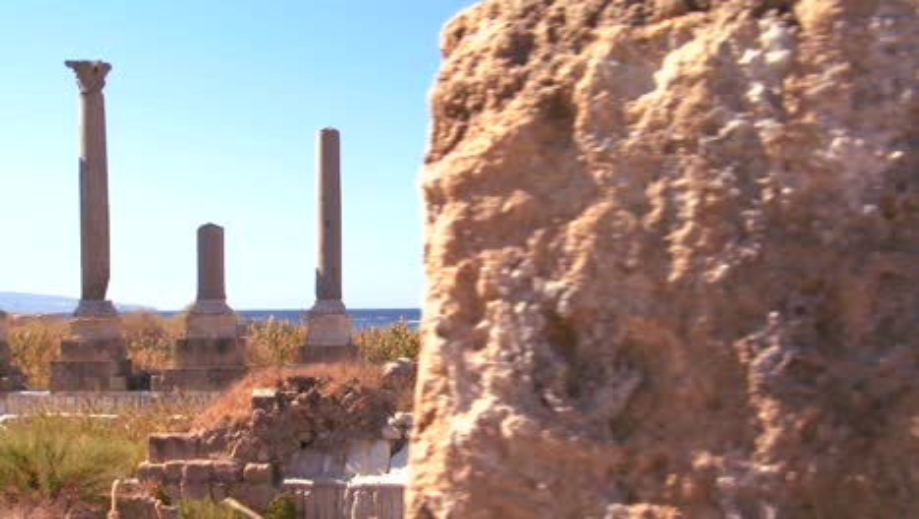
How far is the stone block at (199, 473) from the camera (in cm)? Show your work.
Endpoints: (182, 472), (213, 472)
Real size ≈ 24.8 cm
Size in the image = 213 - 182 = 31 px
Focal length ≈ 1190 px
Depth = focal length × real size / size in the image = 1190 × 24.8 / 31 = 952.0 cm
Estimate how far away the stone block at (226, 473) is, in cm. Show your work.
Endpoints: (213, 471), (242, 471)
Real size ≈ 23.5 cm
Size in the image = 242 - 213 = 29 px
Depth = focal length × real size / size in the image = 1190 × 23.5 / 29 = 964.3 cm
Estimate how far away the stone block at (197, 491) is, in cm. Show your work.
Endpoints: (181, 492), (210, 491)
Real size ≈ 23.7 cm
Size in the image = √((210 - 181)² + (492 - 491)²) = 29 px
Depth = focal length × real size / size in the image = 1190 × 23.7 / 29 = 972.5 cm
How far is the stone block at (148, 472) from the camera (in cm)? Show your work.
Endpoints: (135, 473), (164, 473)
Real size ≈ 23.6 cm
Size in the image = 164 - 135 = 29 px
Depth = focal length × real size / size in the image = 1190 × 23.6 / 29 = 968.4 cm
